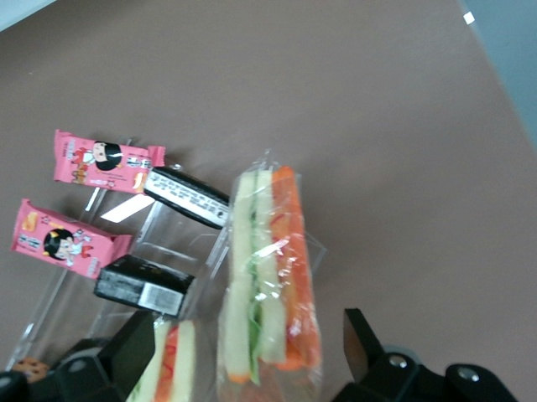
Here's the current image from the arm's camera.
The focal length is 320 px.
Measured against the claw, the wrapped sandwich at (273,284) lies right.
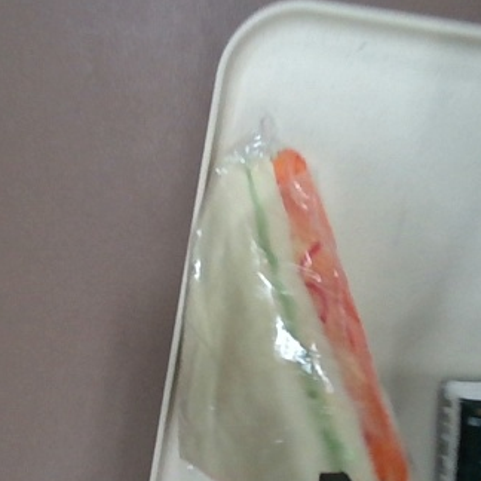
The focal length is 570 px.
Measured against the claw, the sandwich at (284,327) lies right.
